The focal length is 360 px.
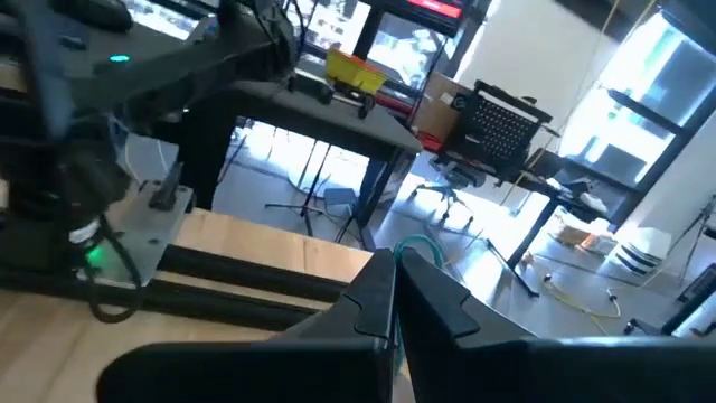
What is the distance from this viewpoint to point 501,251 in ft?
10.787

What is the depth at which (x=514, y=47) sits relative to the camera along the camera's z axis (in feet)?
9.995

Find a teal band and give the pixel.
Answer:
[423,250]

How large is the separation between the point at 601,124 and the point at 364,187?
9.418 feet

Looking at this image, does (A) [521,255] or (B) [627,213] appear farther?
(B) [627,213]

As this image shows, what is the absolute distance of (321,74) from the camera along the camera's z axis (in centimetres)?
90.1

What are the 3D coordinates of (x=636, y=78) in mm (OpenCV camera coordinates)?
(2690, -1237, 3571)

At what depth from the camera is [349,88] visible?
886 mm

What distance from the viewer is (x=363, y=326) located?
61mm

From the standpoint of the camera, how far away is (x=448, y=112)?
201.6cm

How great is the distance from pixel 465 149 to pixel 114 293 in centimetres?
192.9

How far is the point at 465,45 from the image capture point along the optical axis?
302.3 cm

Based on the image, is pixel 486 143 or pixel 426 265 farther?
pixel 486 143

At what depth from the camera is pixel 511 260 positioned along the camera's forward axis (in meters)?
3.087

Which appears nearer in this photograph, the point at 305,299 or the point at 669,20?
the point at 305,299

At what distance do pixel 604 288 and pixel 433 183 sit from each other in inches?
77.67

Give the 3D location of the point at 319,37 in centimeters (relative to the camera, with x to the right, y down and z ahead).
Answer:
(-36.7, -132.7, 289.3)

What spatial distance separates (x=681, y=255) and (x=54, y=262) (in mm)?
5886
